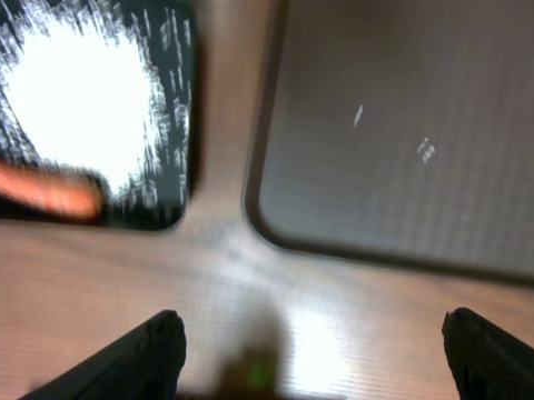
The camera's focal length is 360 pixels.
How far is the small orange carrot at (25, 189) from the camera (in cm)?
30.0
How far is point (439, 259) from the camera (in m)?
0.342
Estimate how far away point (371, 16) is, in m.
0.312
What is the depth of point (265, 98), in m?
0.315
